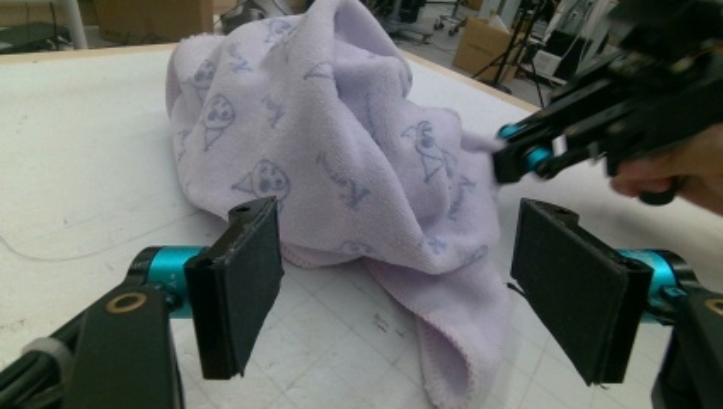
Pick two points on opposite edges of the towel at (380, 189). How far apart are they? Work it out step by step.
Real size ≈ 23.9 cm
Endpoints: (196, 36), (508, 296)
Size in the image = sqrt((508 - 196)^2 + (296 - 36)^2) = 406 px
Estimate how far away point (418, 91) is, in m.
0.424
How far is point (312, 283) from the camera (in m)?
0.175
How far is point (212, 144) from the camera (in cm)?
17.9
